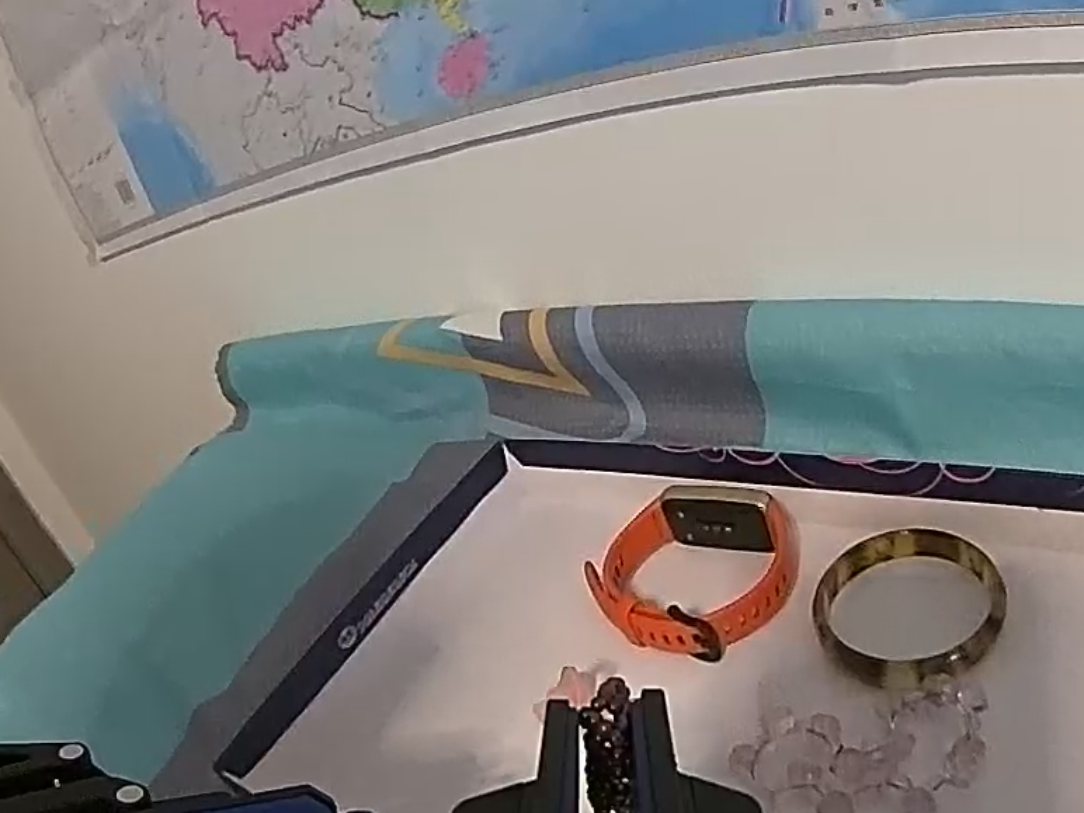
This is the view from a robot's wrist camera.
(1) the orange watch, width
Tell me briefly.
Solution: In reality, the orange watch is 0.068 m wide.
(2) How far does the camera sit from the orange watch? Tell me briefly.
Solution: The distance between the lens and the orange watch is 0.307 m.
